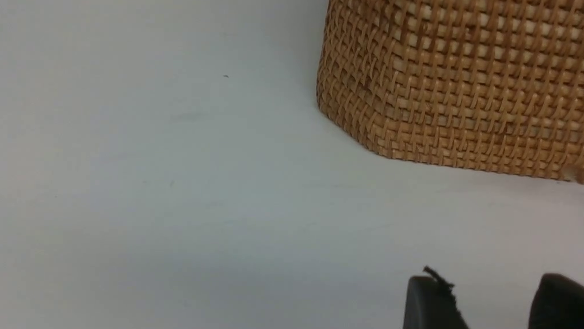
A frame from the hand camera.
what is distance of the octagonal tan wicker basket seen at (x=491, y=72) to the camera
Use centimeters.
25.8

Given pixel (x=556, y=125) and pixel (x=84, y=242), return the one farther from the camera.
pixel (x=556, y=125)

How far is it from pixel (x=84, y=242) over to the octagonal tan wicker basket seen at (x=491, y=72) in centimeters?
21.0

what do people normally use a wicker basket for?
It's normally used for holding or storing things like fruit, bread or household items.

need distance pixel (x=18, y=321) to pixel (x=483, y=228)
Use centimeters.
21.9

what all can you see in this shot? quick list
woven brown basket, pale surface, dark gripper fingers

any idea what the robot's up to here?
It's not clear from this frame, but the gripper is over a pale surface near a woven item and isn't visibly holding anything.

